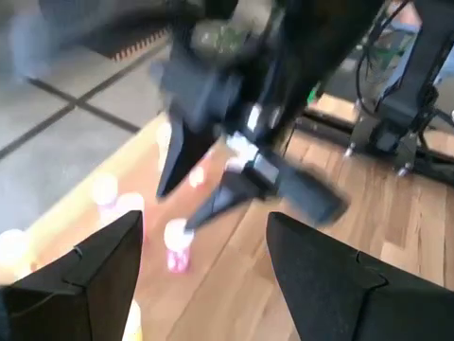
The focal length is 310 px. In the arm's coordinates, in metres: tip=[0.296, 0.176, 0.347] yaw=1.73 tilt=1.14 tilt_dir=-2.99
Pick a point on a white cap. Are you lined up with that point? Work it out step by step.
White cap: pixel (99, 194)
Going straight down, the gripper lands: below the image
Gap right in the image ≈ -0.093 m
Gap up in the image ≈ 0.140 m
Image right, in the arm's axes = (cos(yaw), sin(yaw)) = (cos(1.73), sin(1.73)) = (-0.159, 0.987)
Image up, in the arm's axes = (-sin(yaw), cos(yaw)) = (-0.987, -0.159)
Move = gap right × image right + gap up × image up = -0.093 × (-0.159, 0.987) + 0.140 × (-0.987, -0.159) = (-0.123, -0.114) m
Goal = tip + move = (0.296, 0.176) + (-0.123, -0.114) = (0.173, 0.062) m
Length of the move = √((-0.123)² + (-0.114)²) = 0.168 m
Lined up (within 0.02 m)? 0.168 ≥ 0.02, so no
